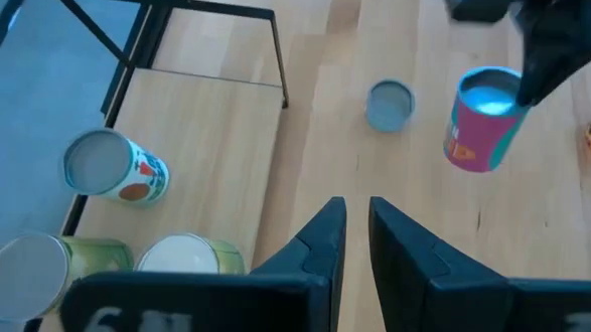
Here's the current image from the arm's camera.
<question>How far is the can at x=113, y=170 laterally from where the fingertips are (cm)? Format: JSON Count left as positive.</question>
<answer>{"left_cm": 20.7}</answer>
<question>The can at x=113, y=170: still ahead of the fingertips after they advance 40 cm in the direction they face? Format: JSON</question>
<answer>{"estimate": false}</answer>
